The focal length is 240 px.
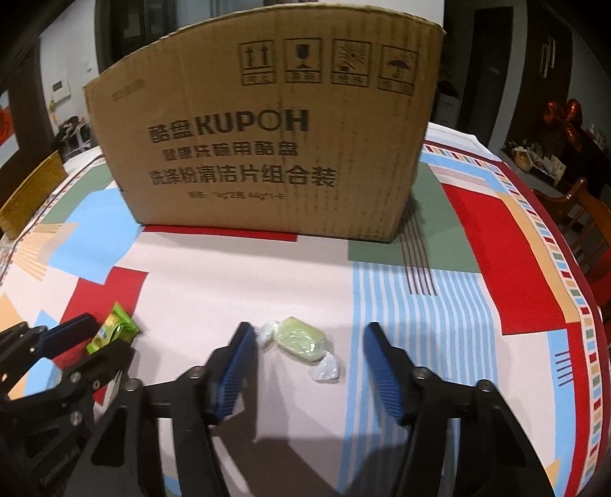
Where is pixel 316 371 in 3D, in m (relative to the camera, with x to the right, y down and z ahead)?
(0.003, 0.054, 0.110)

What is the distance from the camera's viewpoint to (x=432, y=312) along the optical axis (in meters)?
0.131

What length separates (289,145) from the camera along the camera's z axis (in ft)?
0.374

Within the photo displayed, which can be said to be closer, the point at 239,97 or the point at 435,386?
the point at 435,386

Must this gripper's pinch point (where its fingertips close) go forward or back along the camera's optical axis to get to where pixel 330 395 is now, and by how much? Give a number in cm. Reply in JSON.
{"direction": "back", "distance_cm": 2.6}

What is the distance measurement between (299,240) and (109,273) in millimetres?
168

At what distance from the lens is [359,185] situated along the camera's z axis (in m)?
0.130

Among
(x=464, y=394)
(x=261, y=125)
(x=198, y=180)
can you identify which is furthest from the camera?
(x=198, y=180)

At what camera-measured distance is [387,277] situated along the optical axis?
5.87 inches

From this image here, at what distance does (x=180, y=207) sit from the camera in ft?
0.526

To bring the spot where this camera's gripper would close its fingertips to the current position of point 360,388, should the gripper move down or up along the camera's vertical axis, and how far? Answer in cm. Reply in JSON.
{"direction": "down", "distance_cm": 2.7}

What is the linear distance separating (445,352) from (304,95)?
0.512 ft

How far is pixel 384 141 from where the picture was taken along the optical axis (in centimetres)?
10.4

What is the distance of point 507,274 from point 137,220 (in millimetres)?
336

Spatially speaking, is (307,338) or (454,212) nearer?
(307,338)

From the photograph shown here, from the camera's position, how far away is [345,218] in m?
0.153

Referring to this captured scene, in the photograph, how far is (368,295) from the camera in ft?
0.460

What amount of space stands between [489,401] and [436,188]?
0.231 m

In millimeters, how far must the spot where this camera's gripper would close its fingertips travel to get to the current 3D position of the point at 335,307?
19

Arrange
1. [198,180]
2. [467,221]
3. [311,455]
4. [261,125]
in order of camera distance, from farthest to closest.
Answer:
1. [467,221]
2. [198,180]
3. [261,125]
4. [311,455]

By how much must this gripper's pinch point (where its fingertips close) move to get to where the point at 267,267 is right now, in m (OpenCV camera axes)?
(-0.028, -0.033, 0.025)

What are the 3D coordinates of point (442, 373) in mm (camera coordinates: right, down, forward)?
(74, 61, 106)

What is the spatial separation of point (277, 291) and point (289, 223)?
0.050m

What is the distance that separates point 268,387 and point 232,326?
0.134 ft

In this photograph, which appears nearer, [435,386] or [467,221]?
[435,386]

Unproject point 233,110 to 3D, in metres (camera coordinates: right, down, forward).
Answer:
(-0.039, -0.079, 0.099)

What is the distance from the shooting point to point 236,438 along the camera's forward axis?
0.087 m
